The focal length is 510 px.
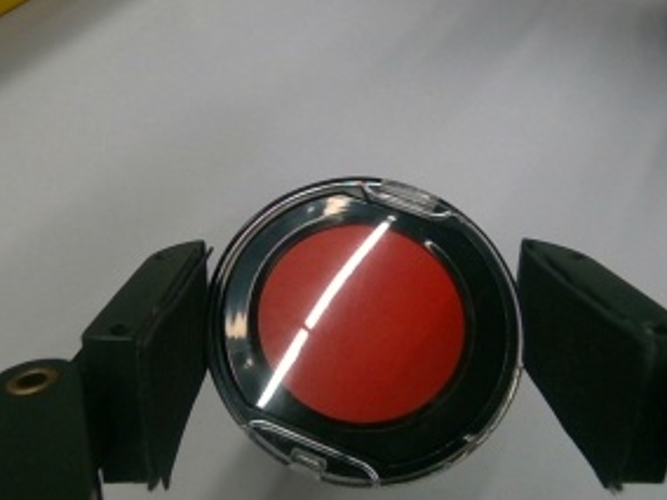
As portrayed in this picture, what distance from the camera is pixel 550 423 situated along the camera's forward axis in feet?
0.513

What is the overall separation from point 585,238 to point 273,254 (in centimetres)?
14.8

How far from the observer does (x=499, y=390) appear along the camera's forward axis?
0.083 m

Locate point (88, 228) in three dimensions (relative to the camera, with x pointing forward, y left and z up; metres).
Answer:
(0.181, 0.090, 0.008)

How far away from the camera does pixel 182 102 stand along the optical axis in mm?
217

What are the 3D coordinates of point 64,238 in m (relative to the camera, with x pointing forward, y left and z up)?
(0.178, 0.097, 0.004)

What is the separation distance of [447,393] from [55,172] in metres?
0.177

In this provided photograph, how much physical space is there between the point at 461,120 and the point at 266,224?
6.14 inches

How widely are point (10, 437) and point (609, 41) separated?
0.951 feet

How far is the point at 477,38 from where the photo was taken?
25.0 centimetres

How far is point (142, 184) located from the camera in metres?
0.193

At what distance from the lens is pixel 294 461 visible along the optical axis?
7.7cm

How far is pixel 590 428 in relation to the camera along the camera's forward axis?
7.8cm

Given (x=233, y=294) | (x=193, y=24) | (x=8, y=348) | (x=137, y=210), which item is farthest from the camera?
(x=193, y=24)

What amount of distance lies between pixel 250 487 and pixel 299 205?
0.092m

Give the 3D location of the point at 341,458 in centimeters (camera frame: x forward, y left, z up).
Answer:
(7.6, -0.1, -3.1)

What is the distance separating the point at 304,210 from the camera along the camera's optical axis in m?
0.090

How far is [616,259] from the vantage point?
0.189 m

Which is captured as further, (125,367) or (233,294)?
(233,294)

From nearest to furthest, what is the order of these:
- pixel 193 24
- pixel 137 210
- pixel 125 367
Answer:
pixel 125 367 < pixel 137 210 < pixel 193 24

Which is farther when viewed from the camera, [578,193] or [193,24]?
[193,24]

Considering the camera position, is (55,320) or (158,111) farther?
(158,111)
